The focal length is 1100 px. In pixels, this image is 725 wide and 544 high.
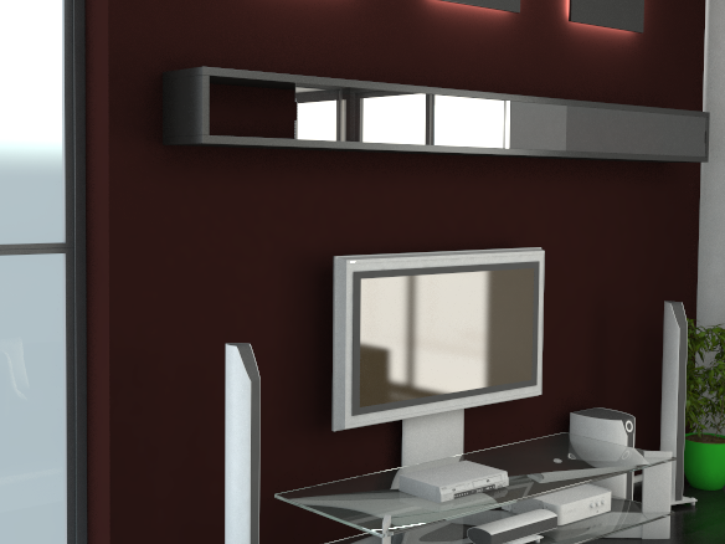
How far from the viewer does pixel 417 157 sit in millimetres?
5514

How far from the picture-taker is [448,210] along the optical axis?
18.7 ft

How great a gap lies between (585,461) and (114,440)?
2.45m

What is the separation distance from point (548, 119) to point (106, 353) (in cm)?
259

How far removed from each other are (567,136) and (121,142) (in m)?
2.48

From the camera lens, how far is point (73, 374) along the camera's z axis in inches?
181

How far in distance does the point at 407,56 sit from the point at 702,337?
2.59m

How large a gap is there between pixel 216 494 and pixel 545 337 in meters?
2.27

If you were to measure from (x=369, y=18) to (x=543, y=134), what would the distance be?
111cm

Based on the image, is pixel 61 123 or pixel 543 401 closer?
pixel 61 123

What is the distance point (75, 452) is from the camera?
4.63m

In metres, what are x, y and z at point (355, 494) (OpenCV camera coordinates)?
(-0.03, 1.00, 4.99)

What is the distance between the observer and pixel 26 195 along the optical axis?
4.42 meters

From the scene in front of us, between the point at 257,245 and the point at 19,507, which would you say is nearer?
the point at 19,507

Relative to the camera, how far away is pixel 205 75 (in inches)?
170

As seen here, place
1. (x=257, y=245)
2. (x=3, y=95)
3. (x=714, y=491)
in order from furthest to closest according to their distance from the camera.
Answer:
(x=714, y=491) → (x=257, y=245) → (x=3, y=95)

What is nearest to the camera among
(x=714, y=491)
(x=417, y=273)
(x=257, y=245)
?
(x=257, y=245)

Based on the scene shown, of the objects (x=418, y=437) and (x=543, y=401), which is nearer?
(x=418, y=437)

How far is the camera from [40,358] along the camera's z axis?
450 centimetres

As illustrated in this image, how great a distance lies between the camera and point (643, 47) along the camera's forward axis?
6683mm

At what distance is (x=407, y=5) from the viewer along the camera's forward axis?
5.40 meters

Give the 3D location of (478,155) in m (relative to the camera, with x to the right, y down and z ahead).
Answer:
(0.61, -0.61, 5.74)

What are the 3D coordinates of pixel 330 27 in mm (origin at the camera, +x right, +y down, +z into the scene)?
(-147, -1135, 5100)
